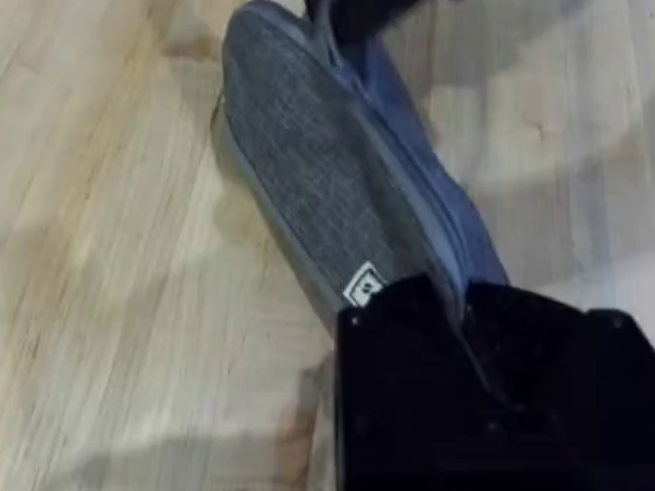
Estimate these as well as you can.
The bag located at (328, 169) is how far from the camera?
A) 218 mm
B) 994 mm
C) 465 mm
D) 2123 mm
A
As seen in the photo, which lies farther from the camera: the point at (285, 34) or the point at (472, 106)?
A) the point at (285, 34)
B) the point at (472, 106)
B
The point at (304, 236) vs the point at (522, 29): is the first one nearer the camera?
A) No
B) Yes
B
As seen in the photo, which lies farther from the camera: the point at (118, 98) or the point at (327, 55)?
A) the point at (327, 55)
B) the point at (118, 98)
B
How far is the point at (71, 103) from me, looking through this camera?
A) 465 mm
B) 234 mm
C) 330 mm
C
How far are the point at (71, 103) and the bag located at (328, 169) from each other?
A) 204 mm
B) 339 mm
A
Report the point-to-point distance between the point at (304, 236) and the point at (285, 34).
A) 86 mm
B) 45 mm
A
